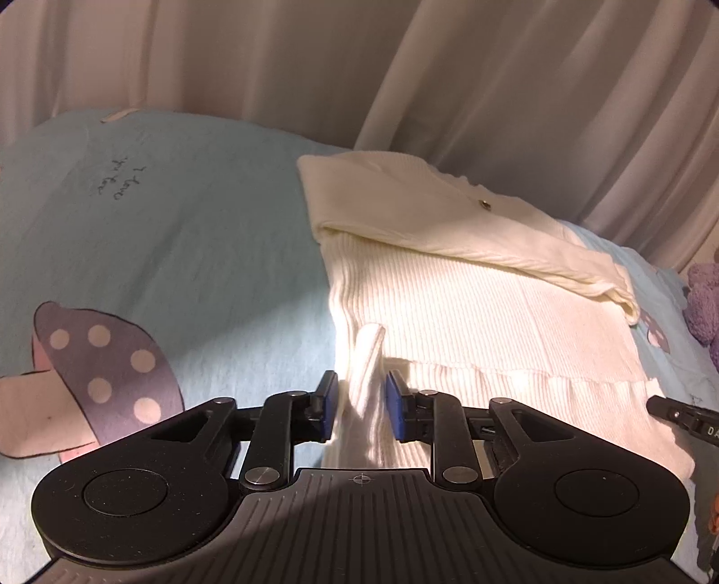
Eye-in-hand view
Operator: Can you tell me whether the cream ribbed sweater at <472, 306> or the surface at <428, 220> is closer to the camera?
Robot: the cream ribbed sweater at <472, 306>
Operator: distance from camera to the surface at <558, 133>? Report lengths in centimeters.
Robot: 45.7 cm
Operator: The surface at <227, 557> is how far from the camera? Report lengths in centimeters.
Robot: 3.8 cm
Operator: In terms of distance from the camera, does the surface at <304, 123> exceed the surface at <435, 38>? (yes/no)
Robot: yes
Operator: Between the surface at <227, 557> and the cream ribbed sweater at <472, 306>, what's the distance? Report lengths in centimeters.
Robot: 24.5 cm
